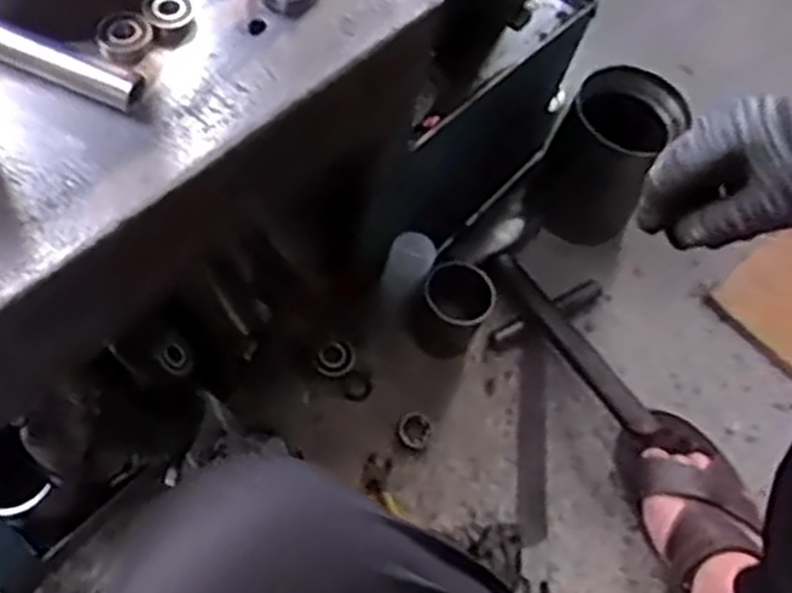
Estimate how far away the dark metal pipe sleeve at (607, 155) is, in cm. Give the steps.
Endpoints: (656, 74), (553, 234)
Real size ≈ 21.9 cm
Apparent size = √((656 − 553)² + (234 − 74)²) = 190 px
Focal length ≈ 900 px
Depth = focal length × real size / apparent size = 900 × 21.9 / 190 = 103.7 cm
